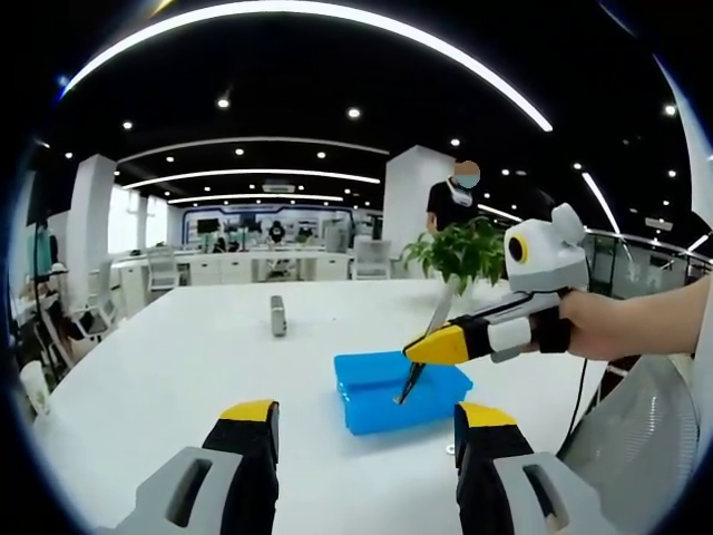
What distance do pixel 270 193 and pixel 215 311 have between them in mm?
5051

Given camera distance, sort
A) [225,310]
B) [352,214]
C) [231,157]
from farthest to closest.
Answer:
1. [352,214]
2. [231,157]
3. [225,310]

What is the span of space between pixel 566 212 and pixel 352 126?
3.669 m

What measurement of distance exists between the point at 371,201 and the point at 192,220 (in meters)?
4.597

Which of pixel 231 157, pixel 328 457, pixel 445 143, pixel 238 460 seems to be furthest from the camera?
pixel 231 157

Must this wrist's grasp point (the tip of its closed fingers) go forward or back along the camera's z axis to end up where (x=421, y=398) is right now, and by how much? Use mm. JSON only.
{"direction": "forward", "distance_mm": 130}

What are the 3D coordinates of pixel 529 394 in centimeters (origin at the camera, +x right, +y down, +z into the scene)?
(26.9, 17.4, 30.4)

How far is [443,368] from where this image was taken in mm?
336

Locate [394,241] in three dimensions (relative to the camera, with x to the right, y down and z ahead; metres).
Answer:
(0.396, -0.809, 3.750)

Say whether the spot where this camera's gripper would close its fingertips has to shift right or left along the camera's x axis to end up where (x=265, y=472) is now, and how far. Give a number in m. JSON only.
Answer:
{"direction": "left", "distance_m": 0.041}

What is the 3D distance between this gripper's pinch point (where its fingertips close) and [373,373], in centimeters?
24.0

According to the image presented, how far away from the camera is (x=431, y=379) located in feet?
1.177

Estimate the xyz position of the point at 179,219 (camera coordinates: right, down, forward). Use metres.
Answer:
(-4.981, -1.889, 4.437)

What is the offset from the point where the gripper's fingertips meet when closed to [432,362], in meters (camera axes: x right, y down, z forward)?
(0.044, -0.003, 0.056)

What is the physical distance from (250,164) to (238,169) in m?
0.272

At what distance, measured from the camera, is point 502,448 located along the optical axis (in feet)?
0.198

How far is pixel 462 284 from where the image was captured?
0.737 metres

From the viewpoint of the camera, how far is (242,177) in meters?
4.437

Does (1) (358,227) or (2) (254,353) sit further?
(1) (358,227)

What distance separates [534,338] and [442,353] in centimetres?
8.2

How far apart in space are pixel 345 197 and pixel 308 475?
17.287 ft

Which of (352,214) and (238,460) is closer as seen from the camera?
(238,460)

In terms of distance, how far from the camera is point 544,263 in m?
0.150

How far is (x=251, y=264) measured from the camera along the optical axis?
241.7 centimetres

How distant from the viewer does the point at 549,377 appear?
0.343 m

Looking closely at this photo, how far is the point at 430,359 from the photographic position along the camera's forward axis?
17.1 cm
